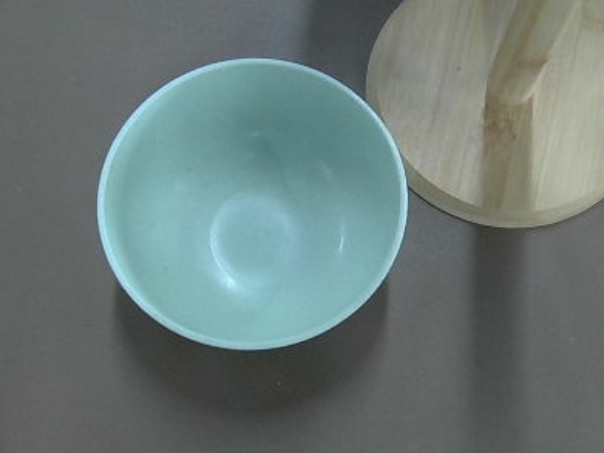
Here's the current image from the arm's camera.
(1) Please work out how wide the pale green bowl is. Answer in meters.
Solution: Approx. 0.134 m.
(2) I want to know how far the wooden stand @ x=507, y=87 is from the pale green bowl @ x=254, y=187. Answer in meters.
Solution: Approx. 0.137 m.
